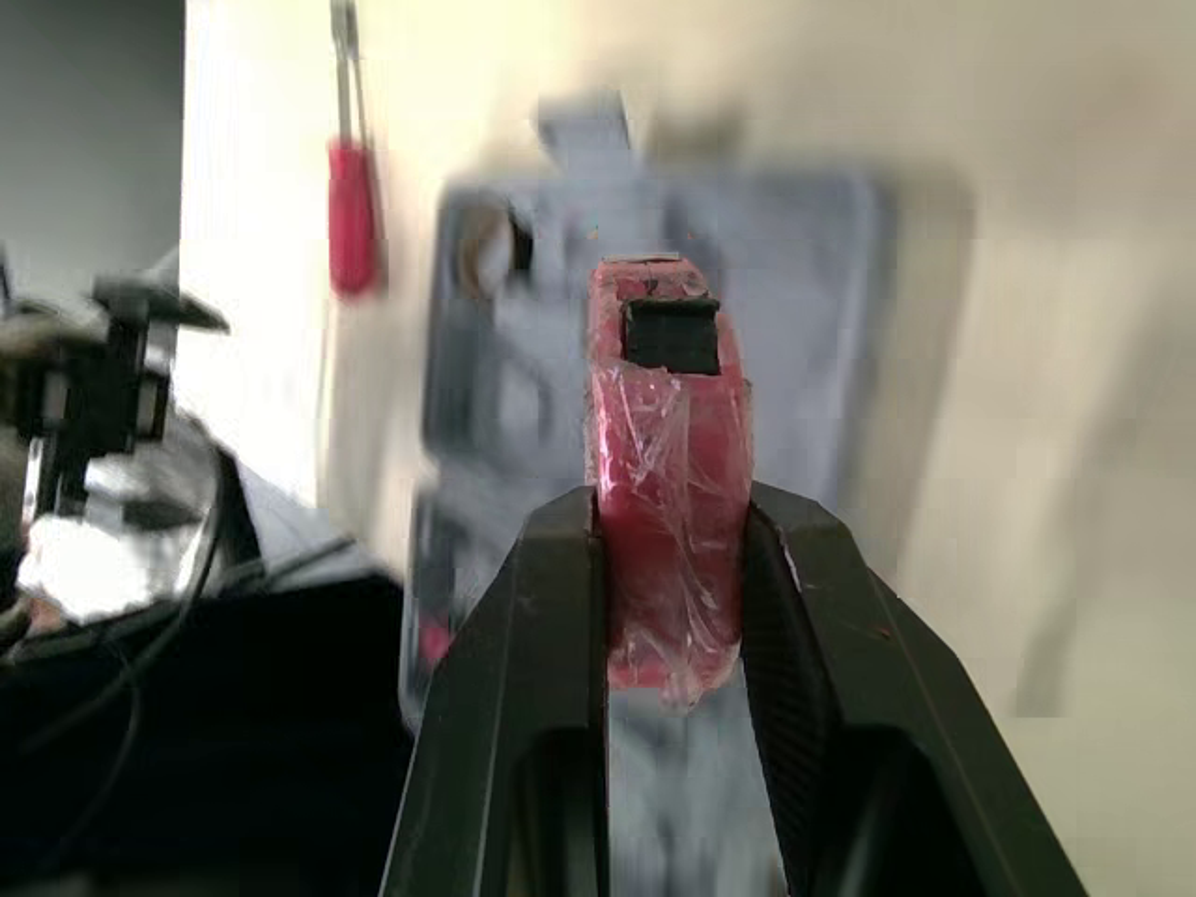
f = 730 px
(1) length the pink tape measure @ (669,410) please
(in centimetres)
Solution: Probably 6.2 centimetres.
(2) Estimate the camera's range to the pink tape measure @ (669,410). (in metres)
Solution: The pink tape measure @ (669,410) sits about 0.082 metres away.
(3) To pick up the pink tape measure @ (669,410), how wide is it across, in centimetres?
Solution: 1.8 centimetres, roughly.
